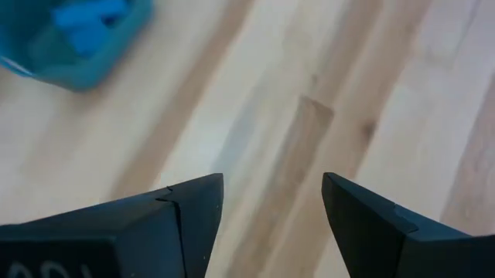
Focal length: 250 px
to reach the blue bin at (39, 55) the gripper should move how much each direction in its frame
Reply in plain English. To get to the blue bin at (39, 55): 23.2 cm left, 5.2 cm up and 17.8 cm forward.
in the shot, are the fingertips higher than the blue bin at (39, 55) No.
